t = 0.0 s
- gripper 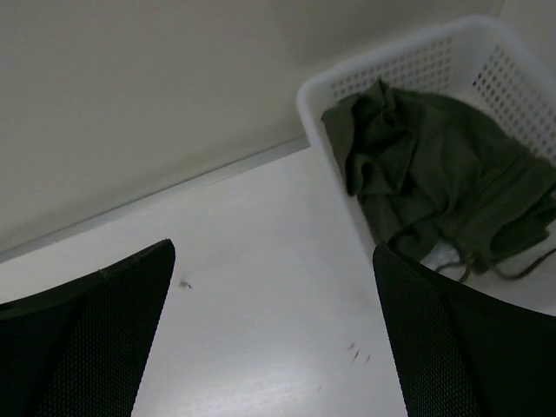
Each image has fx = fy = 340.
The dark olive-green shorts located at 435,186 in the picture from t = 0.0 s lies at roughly 14.2 inches from the camera.
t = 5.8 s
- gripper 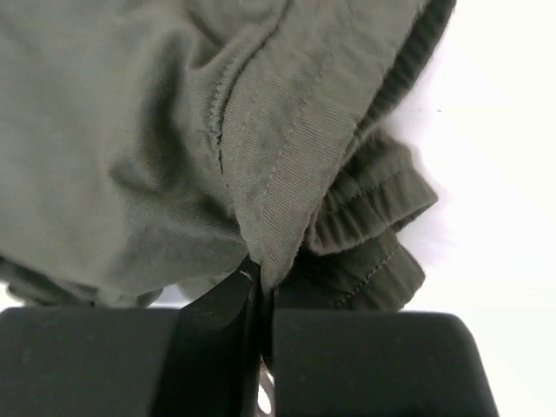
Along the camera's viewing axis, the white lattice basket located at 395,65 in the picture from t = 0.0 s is 17.2 inches out.
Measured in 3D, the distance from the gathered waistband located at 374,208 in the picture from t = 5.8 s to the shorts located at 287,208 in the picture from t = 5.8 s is 2.1 inches.
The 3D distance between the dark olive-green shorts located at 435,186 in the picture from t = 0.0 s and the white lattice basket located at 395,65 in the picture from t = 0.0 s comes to 7.1 inches.
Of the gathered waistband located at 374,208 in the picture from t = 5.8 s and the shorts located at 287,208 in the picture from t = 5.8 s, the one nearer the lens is the shorts.
